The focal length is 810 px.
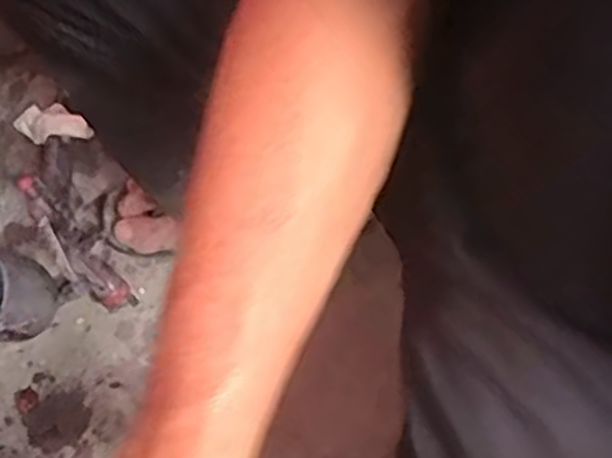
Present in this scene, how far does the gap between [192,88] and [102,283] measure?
0.945 ft

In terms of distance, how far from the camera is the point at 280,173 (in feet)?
1.061

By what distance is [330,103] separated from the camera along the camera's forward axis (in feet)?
1.062

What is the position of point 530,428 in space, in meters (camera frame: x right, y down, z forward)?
(0.105, 0.095, 0.385)

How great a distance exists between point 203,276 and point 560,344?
0.564ft

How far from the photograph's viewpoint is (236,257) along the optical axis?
324mm

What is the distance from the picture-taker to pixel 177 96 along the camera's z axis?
1.591 feet

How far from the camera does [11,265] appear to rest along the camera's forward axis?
623mm

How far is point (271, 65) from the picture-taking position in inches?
12.75

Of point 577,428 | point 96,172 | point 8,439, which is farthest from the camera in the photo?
point 96,172

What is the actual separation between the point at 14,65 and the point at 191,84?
17.36 inches

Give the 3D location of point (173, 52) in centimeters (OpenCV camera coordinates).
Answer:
(-7.2, -9.4, 44.6)

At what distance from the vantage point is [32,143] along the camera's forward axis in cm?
80.1

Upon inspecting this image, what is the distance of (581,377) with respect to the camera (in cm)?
38.0

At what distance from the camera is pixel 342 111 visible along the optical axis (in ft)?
1.069

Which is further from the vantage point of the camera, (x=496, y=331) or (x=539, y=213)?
(x=496, y=331)

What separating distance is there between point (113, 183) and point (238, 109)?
1.588 ft

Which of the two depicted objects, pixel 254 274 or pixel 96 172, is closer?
pixel 254 274

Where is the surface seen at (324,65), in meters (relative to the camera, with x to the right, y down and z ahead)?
(0.006, -0.061, 0.319)

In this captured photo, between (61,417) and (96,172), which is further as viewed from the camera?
(96,172)

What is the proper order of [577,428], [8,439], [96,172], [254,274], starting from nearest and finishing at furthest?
[254,274] → [577,428] → [8,439] → [96,172]

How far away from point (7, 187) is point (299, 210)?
53.4 cm

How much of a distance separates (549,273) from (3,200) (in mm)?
565
